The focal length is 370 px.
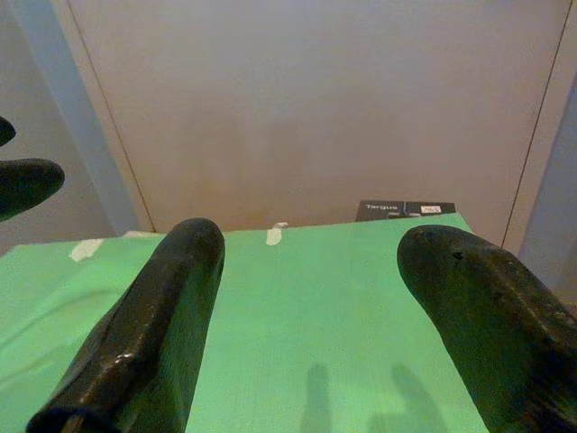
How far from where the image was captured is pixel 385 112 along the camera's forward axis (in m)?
0.718

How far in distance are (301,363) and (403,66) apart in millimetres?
578

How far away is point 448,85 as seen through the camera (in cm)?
67.1

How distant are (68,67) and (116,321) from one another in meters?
0.938

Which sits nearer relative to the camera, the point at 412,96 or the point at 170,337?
the point at 170,337

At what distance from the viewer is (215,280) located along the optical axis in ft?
0.318

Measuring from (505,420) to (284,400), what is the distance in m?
0.234

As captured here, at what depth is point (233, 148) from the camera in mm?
825

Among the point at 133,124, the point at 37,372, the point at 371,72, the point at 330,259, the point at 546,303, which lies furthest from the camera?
the point at 133,124

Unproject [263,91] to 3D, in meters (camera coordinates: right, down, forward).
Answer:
(-0.039, -0.246, 0.744)

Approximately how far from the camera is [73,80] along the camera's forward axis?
826 mm

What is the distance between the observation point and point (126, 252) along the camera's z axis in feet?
1.574

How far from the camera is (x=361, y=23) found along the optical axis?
64.4 cm

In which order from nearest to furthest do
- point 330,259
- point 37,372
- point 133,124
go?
point 37,372, point 330,259, point 133,124

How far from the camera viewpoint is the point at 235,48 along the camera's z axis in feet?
2.327

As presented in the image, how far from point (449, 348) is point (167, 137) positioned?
84.7 cm

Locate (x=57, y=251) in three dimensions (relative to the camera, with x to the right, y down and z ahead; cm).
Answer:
(-30.8, 5.3, 50.0)

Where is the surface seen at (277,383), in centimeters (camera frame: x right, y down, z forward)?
(-0.4, 13.5, 28.7)

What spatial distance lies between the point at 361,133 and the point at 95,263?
542 millimetres

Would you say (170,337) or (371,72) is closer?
(170,337)

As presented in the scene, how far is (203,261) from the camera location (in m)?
0.084

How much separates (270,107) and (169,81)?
0.731 ft

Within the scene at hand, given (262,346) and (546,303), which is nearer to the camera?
(546,303)
